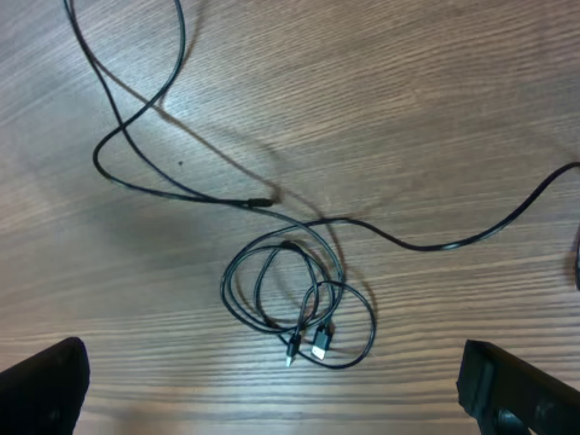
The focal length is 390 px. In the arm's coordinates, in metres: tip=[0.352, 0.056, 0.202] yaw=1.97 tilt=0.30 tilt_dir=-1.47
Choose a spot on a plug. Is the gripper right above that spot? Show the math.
Plug: pixel (322, 342)
Where the gripper would land: (366, 170)
Error right in the image ~ -0.027 m
Error up in the image ~ -0.155 m
Image right, in the arm's axes = (cos(yaw), sin(yaw)) = (cos(1.97), sin(1.97)) = (-0.389, 0.921)
Image up, in the arm's axes = (-sin(yaw), cos(yaw)) = (-0.921, -0.389)
Move = error right * image right + error up * image up = -0.027 * (-0.389, 0.921) + (-0.155) * (-0.921, -0.389) = (0.153, 0.035) m
Goal = tip + move = (0.352, 0.056) + (0.153, 0.035) = (0.505, 0.091) m
Length of the move = sqrt(0.153**2 + 0.035**2) = 0.157 m
Lined up (within 0.02 m)? 0.157 >= 0.02, so no
